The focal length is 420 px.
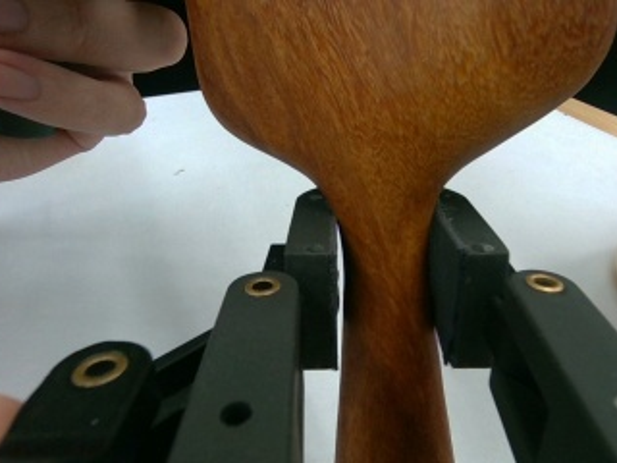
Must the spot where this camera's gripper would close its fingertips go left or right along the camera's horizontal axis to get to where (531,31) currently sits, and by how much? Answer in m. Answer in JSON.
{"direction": "right", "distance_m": 0.021}

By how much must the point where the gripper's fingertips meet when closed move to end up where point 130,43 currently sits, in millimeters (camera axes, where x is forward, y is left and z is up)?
(19, 72, 63)

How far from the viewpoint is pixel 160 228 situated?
0.859ft

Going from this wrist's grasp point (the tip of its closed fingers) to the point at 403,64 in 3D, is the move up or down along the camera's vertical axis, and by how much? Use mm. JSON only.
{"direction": "up", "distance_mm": 38}

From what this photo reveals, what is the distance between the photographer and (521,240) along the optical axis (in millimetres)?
248

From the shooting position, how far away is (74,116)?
0.417ft

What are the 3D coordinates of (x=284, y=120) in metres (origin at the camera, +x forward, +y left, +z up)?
(0.090, 0.005, 0.023)

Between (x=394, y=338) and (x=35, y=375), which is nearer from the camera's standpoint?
(x=394, y=338)

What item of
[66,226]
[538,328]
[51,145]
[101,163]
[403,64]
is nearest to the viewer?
[538,328]

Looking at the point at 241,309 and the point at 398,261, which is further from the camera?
the point at 398,261

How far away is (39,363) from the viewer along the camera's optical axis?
19.0cm

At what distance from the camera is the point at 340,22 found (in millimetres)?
79

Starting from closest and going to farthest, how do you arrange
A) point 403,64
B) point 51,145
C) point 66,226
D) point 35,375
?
point 403,64, point 51,145, point 35,375, point 66,226

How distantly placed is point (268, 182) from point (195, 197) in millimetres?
51

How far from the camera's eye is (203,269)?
0.235m

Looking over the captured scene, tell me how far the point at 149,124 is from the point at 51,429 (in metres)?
0.358

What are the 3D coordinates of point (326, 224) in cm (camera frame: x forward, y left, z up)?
(8.9, -0.4, 0.1)

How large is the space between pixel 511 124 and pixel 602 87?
4.938 feet

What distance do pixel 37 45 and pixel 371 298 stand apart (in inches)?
4.28

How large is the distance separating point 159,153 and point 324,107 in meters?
0.278

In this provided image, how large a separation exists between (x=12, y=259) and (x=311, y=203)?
0.216 m

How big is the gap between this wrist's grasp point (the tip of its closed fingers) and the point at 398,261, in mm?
23

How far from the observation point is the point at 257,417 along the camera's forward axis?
0.048 metres

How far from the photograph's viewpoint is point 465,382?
17.6 cm

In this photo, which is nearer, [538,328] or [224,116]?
[538,328]

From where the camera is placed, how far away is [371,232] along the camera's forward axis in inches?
3.51

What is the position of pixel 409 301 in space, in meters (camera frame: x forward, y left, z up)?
(0.088, -0.022, -0.015)
